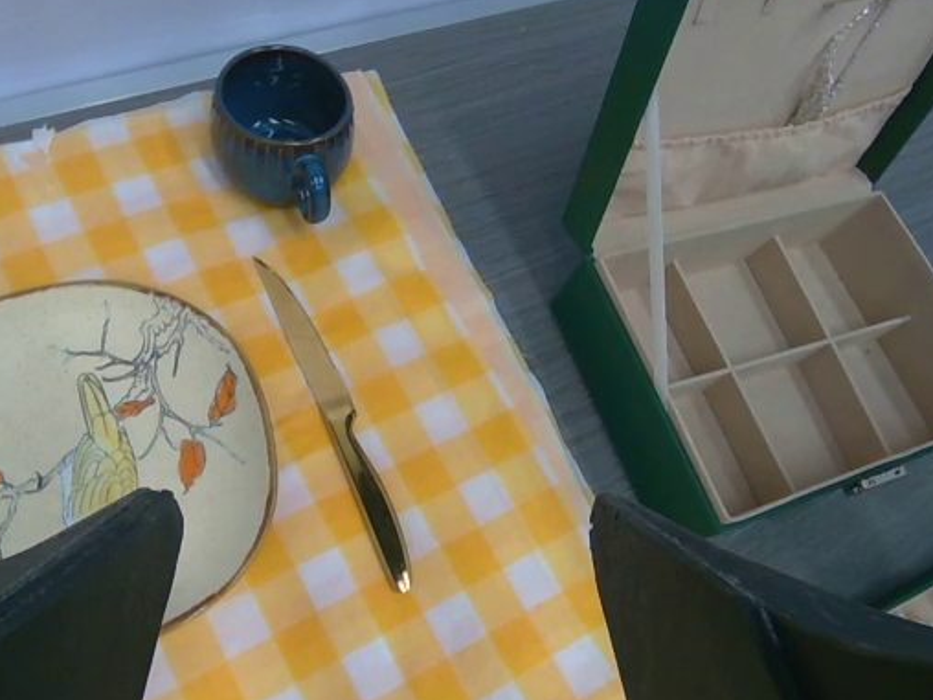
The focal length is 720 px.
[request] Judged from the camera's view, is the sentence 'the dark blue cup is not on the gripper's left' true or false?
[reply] false
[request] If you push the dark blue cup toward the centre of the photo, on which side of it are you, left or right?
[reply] left
